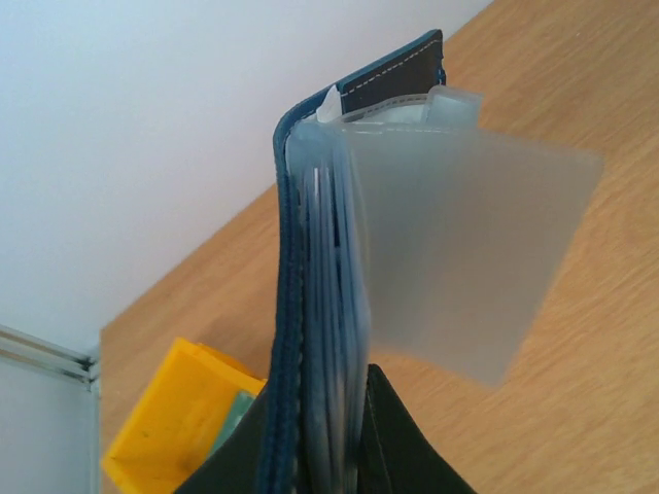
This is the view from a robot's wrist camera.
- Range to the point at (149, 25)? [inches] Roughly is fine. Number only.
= 16
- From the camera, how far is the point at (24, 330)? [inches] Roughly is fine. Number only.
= 21
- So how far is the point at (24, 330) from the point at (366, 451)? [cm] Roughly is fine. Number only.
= 64
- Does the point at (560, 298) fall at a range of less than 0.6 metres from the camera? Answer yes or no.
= Yes
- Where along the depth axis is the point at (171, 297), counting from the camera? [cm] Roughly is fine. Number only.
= 54
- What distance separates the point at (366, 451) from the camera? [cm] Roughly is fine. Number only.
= 6
